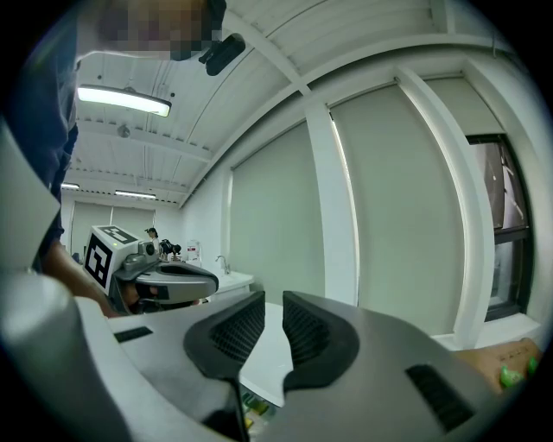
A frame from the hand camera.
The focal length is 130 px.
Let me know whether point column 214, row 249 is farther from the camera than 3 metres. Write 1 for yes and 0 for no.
0

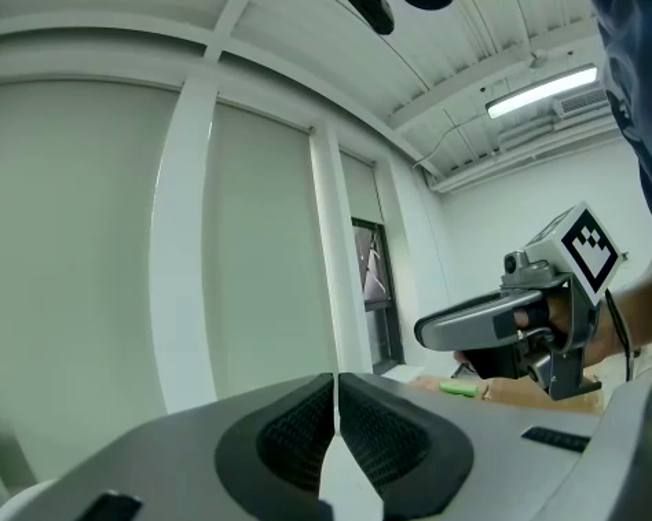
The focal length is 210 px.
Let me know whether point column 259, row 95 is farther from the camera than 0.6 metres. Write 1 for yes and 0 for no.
1

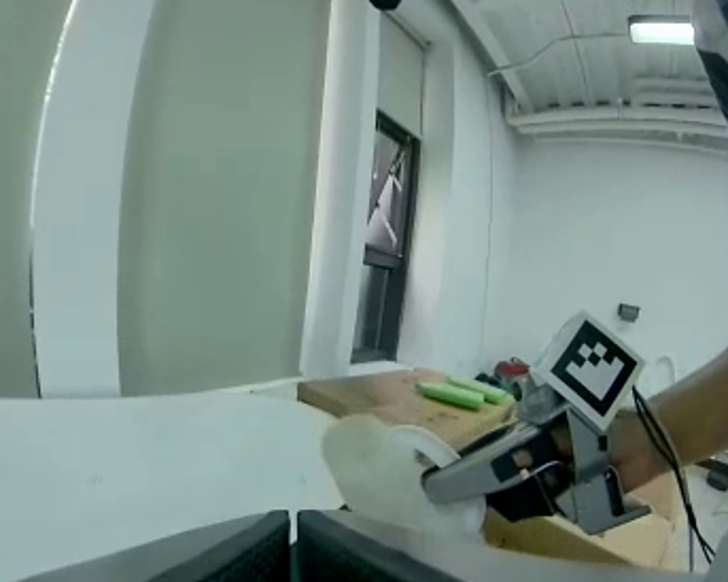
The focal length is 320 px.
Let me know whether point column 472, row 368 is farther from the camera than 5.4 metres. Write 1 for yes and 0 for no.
0

